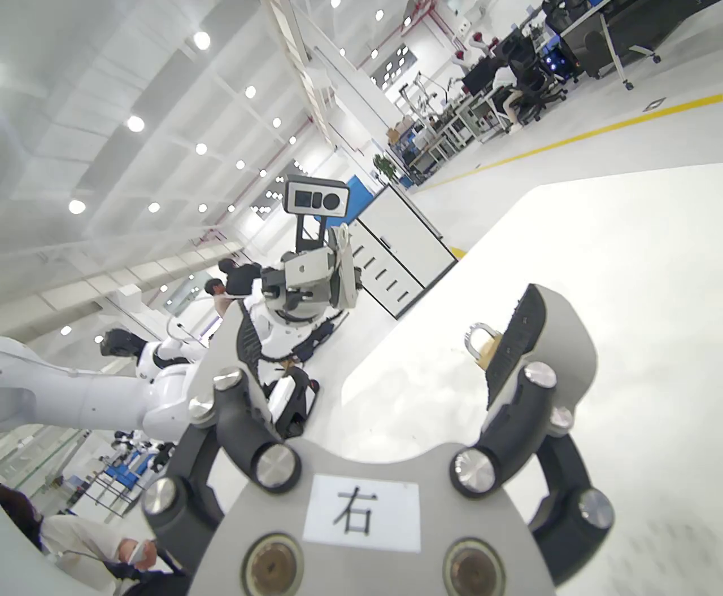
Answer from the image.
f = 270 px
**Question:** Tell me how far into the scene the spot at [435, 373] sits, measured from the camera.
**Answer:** 37.8 cm.

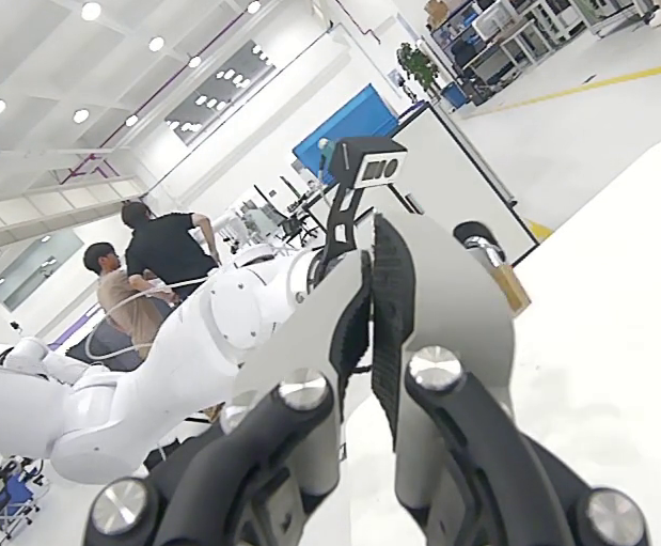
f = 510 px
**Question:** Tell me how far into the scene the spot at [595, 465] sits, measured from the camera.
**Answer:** 36.0 cm.

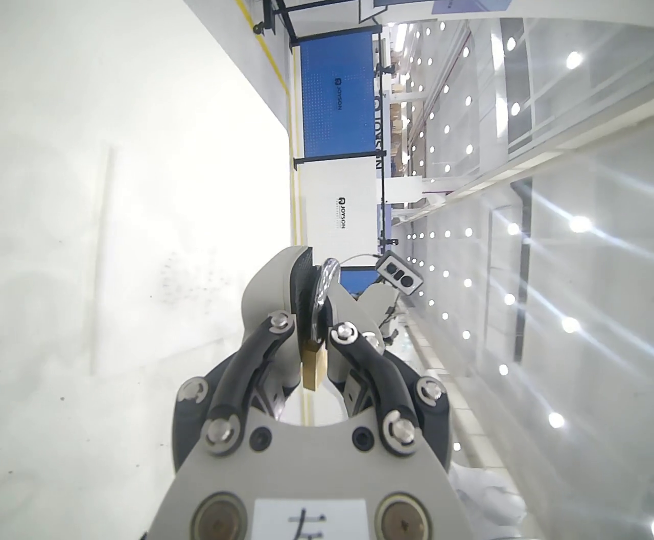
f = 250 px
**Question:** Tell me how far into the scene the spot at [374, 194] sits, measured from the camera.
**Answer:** 305.9 cm.

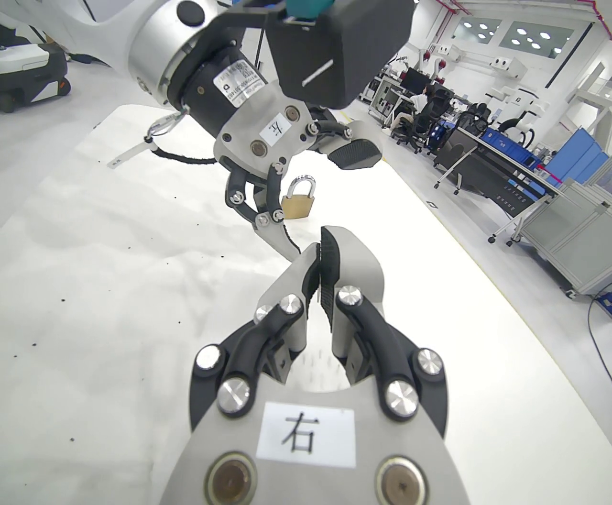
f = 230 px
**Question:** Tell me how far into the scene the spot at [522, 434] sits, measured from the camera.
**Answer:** 17.6 cm.

